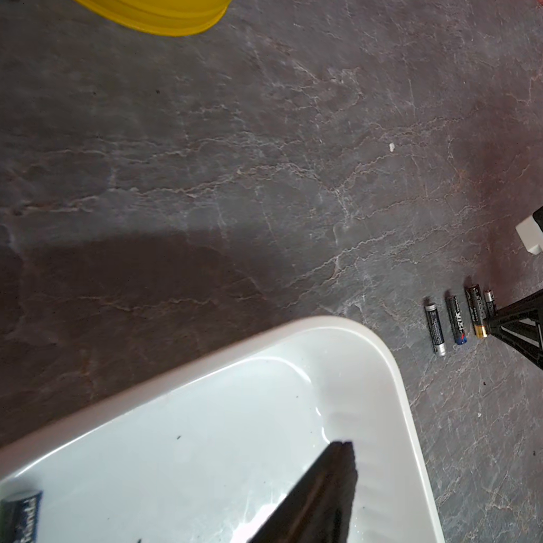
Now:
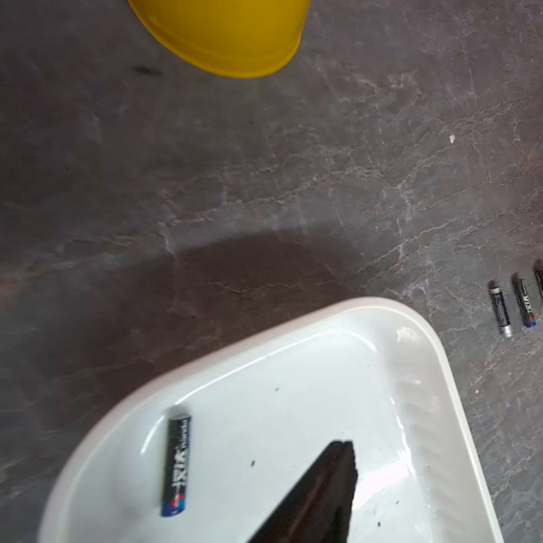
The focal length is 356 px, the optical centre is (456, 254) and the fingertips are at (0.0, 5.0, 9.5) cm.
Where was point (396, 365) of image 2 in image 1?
[332, 394]
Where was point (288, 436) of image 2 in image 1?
[191, 497]
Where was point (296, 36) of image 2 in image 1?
[227, 0]
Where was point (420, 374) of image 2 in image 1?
[365, 402]
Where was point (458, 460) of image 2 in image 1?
[403, 491]
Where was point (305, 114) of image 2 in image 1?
[230, 93]
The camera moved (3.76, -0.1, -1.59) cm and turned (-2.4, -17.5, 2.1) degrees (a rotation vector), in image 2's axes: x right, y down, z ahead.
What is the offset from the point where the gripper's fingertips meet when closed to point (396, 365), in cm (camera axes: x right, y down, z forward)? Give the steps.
In image 1: (332, 394)
Lens distortion: small
Without the rotation = (332, 394) rotated by (2.4, 17.5, -2.1) degrees = (451, 372)
Shift in x = 451 - 396 = 55 px
Pixels from centre = 451 - 456 = -5 px
Depth = (focal length * move right - pixels from centre * move ahead) / shift = (356 * 3.76 - (-5) * (-1.59)) / 55 = (1338.56 - 7.95) / 55 = 1330.61 / 55 = 24.2 cm
Right of the camera ~ -4.1 cm
Down from the camera ~ 7.1 cm
Offset = (right, down, depth) - fingertips = (-4.1, 7.1, 24.2) - (0.0, 5.0, 9.5) = (-4.1, 2.1, 14.7) cm
Is that point where the fingertips would close? no
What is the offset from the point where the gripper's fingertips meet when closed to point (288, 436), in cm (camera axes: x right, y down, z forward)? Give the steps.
In image 1: (191, 497)
Lens distortion: small
Without the rotation = (191, 497) rotated by (2.4, 17.5, -2.1) degrees = (343, 449)
Shift in x = 343 - 288 = 55 px
Pixels from centre = 343 - 456 = -113 px
Depth = (focal length * move right - pixels from centre * move ahead) / shift = (356 * 3.76 - (-113) * (-1.59)) / 55 = (1338.56 - 179.67) / 55 = 1158.89 / 55 = 21.1 cm
Right of the camera ~ -10.0 cm
Down from the camera ~ 10.1 cm
Offset = (right, down, depth) - fingertips = (-10.0, 10.1, 21.1) - (0.0, 5.0, 9.5) = (-10.0, 5.1, 11.6) cm
Is that point where the fingertips would close? no
